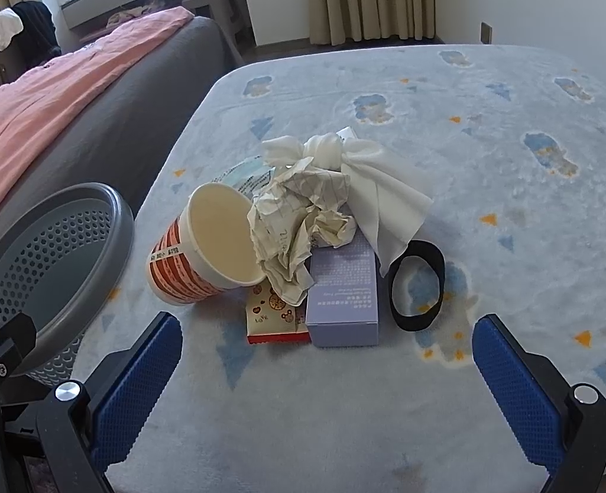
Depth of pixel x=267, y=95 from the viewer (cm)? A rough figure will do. I'd say 52cm.
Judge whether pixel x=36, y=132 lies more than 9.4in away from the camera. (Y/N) Y
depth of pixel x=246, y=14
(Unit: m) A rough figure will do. I'd say 1.94m.
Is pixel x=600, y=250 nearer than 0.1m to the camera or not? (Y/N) N
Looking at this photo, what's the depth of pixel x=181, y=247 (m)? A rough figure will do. About 0.22m from the camera.
